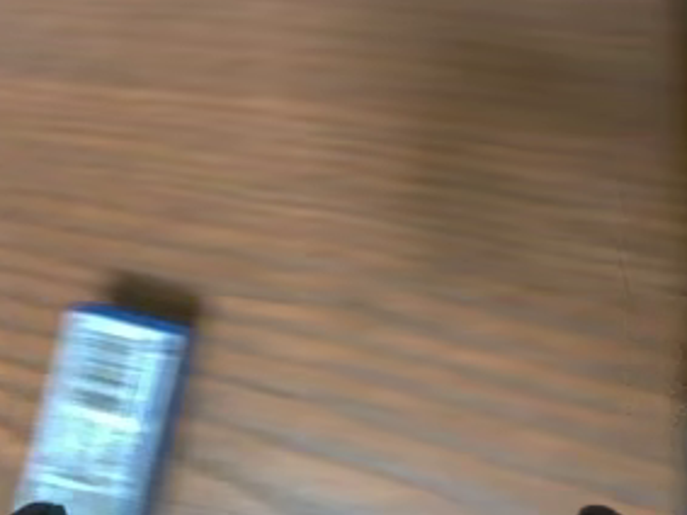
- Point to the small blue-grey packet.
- [105, 433]
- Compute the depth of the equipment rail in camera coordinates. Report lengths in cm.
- I don't see the equipment rail anywhere in the frame.
